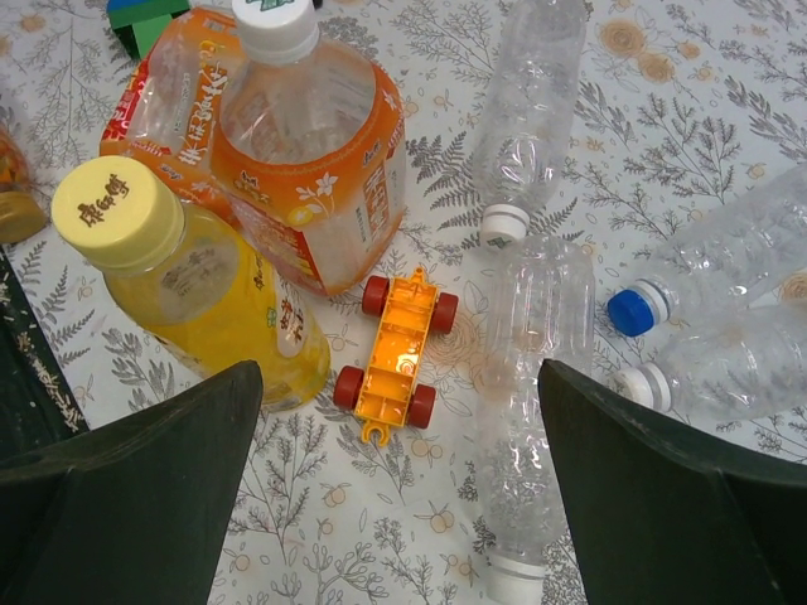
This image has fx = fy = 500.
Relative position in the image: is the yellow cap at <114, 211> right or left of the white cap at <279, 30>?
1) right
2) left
2)
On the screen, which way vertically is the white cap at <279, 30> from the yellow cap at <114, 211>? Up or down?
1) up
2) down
1)
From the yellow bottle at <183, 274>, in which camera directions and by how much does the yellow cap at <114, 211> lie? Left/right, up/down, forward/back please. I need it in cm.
0.9 centimeters to the left, 1.6 centimeters up, 2.2 centimeters back
